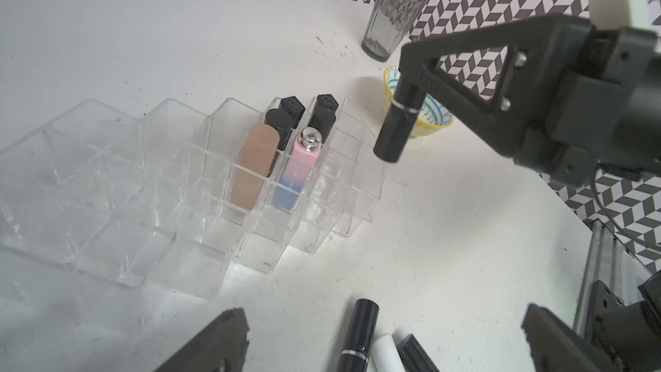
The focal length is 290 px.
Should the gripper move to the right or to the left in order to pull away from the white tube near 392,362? left
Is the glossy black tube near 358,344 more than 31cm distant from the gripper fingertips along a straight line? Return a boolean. false
